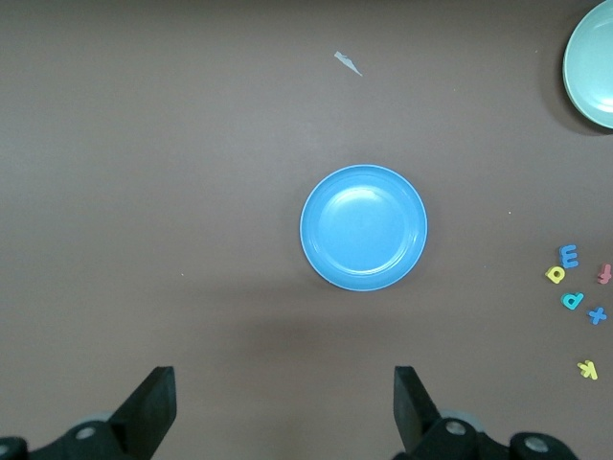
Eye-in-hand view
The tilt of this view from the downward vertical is 5 degrees.
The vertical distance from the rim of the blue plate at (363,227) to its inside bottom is 16 mm.
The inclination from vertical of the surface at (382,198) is 86 degrees.
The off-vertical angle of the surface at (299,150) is 90 degrees.
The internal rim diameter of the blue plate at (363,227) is 183 mm.
